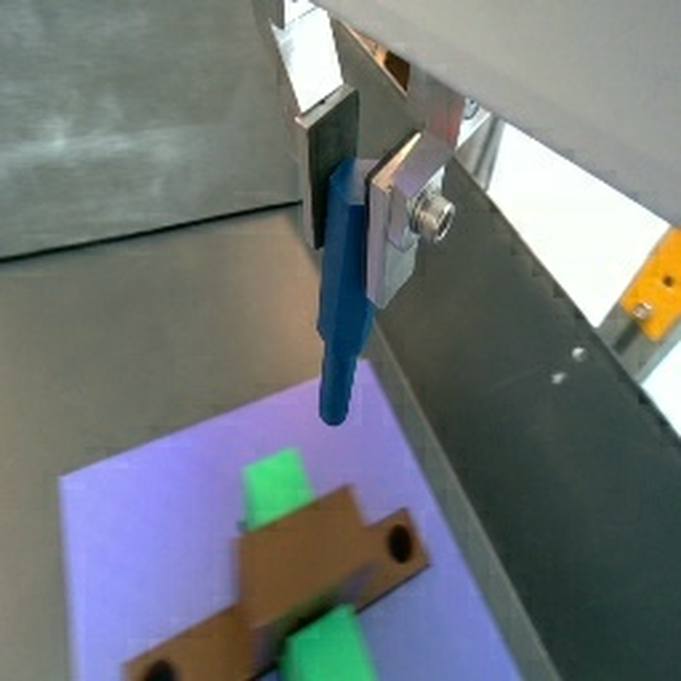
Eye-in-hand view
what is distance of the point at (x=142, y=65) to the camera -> around 44.6 cm
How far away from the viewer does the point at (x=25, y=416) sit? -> around 33.4 cm
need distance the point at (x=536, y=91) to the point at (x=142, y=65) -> around 49.1 cm
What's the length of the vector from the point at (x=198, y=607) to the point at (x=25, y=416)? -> around 20.9 cm
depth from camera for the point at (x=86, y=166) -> around 42.7 cm
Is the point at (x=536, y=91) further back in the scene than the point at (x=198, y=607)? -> no
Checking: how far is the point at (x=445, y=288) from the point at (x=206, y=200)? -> around 28.1 cm
